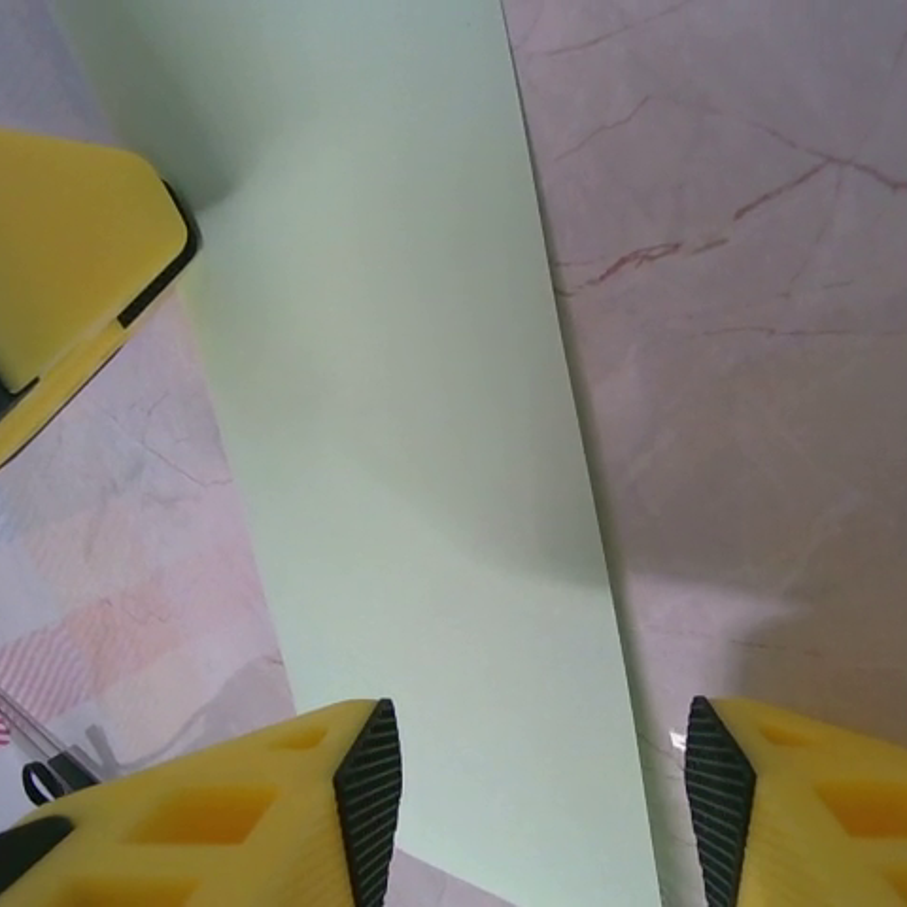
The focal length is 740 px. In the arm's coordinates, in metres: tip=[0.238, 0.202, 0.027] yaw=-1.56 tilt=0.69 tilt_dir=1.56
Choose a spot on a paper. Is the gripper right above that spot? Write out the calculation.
Paper: at (342, 142)
Spot straight below the gripper: (626, 655)
Offset right in the image: about -0.049 m
Offset up in the image: about 0.068 m
Image right, in the arm's axes = (cos(yaw), sin(yaw)) = (cos(-1.56), sin(-1.56)) = (0.011, -1.000)
Image up, in the arm's axes = (-sin(yaw), cos(yaw)) = (1.000, 0.011)
Move = offset right * image right + offset up * image up = -0.049 * (0.011, -1.000) + 0.068 * (1.000, 0.011) = (0.067, 0.050) m
Goal = tip + move = (0.238, 0.202) + (0.067, 0.050) = (0.305, 0.252) m
Length of the move = sqrt(0.067^2 + 0.050^2) = 0.084 m
Lined up (within 0.02 m)? 0.084 >= 0.02, so no
